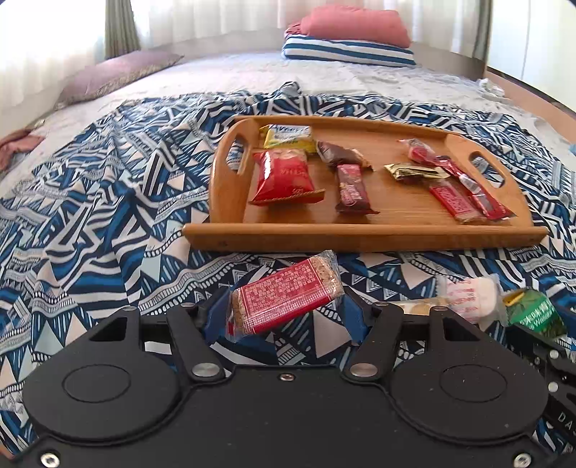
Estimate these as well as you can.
<question>The red bar @ x=284, y=297 — depth? A rough figure will do.</question>
<answer>6 inches</answer>
<question>Is the point at x=118, y=163 located more distant from the camera compared to the point at x=487, y=65? Return a boolean.</question>
<answer>false</answer>
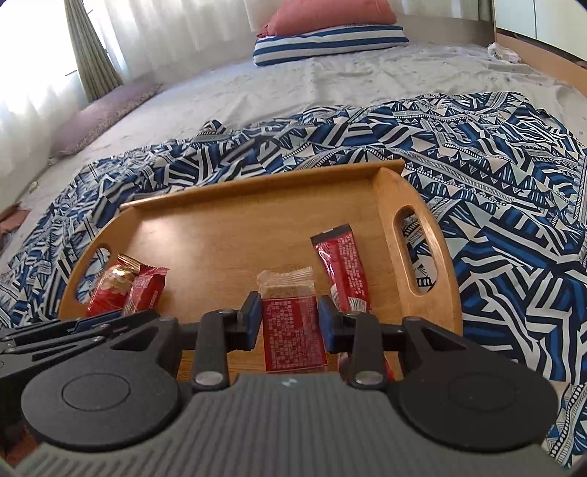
<question>The point at x=321, y=99 — depth? A rough figure will do.</question>
<answer>20 inches</answer>
<question>Is the point at x=106, y=309 located more distant from the camera compared to the wooden tray @ x=257, y=206? Return a boolean.</question>
<answer>false</answer>
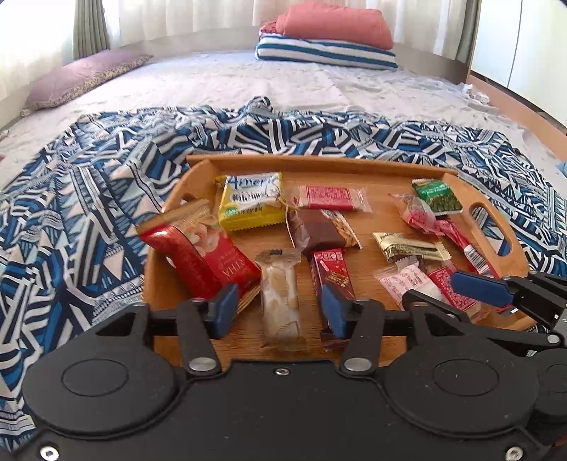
<question>The pale biscuit bar @ x=280, y=294 — depth? A rough figure will do.</question>
<answer>7 inches</answer>
<question>Is the red nut bag @ x=198, y=255 located more distant from the camera compared to the wooden tray @ x=319, y=165? Return a boolean.</question>
<answer>false</answer>
